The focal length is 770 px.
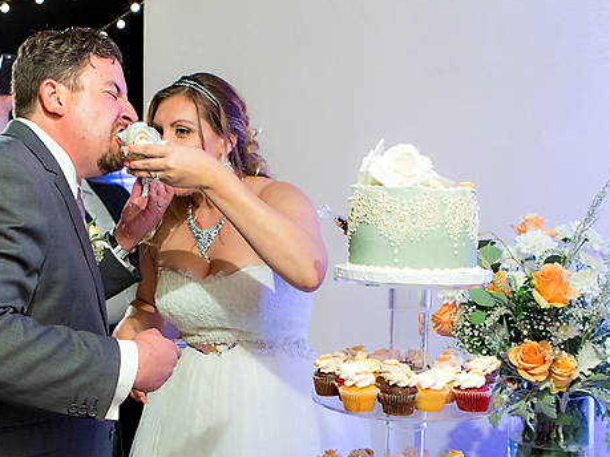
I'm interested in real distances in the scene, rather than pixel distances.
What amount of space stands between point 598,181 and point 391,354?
1427 mm

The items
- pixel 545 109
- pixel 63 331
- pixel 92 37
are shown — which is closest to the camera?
pixel 63 331

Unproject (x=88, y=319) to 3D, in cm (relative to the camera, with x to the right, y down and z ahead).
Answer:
(-47, 20, 162)

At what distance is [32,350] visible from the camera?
1361 mm

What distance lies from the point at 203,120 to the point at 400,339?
1.02m

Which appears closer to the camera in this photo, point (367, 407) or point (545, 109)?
point (367, 407)

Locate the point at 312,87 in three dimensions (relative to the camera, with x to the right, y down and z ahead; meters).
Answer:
(0.03, -0.60, 3.27)

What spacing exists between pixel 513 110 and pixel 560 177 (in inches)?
11.6

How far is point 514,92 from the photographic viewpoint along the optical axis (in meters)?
2.88

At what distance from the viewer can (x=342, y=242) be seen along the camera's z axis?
3.31 m

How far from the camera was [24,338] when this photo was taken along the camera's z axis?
136cm

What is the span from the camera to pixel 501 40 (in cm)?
290

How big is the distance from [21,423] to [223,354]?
2.87 feet

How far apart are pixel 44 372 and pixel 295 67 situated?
7.23 ft

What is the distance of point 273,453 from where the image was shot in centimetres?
230

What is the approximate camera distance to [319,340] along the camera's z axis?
3.28 m

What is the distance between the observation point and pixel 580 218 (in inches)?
110

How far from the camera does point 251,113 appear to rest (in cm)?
342

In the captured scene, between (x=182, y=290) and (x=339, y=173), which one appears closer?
(x=182, y=290)

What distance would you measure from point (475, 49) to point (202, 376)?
1.58 meters

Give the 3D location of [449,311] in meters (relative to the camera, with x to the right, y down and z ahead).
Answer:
(0.39, 0.22, 2.11)

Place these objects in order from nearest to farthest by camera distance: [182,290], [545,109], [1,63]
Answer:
[182,290]
[545,109]
[1,63]

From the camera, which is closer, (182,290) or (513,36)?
(182,290)
